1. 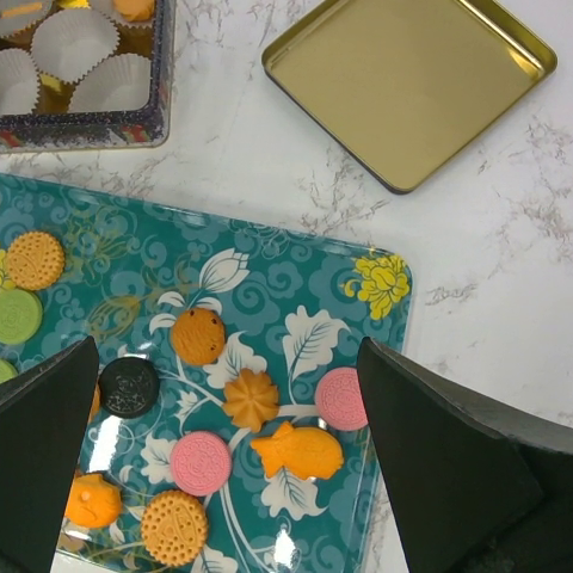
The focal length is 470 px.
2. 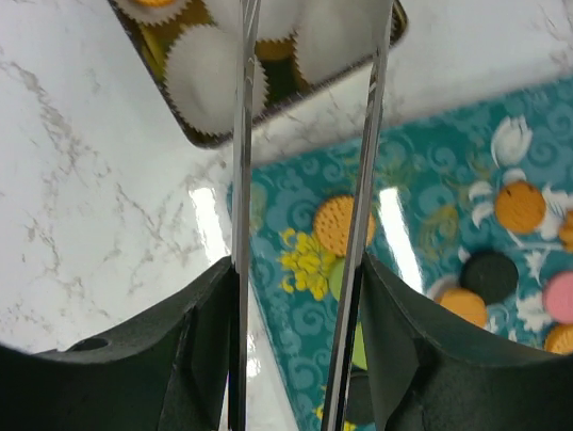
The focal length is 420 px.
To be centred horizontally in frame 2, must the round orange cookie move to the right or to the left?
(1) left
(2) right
(1) left
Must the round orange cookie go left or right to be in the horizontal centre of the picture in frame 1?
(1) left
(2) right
(2) right
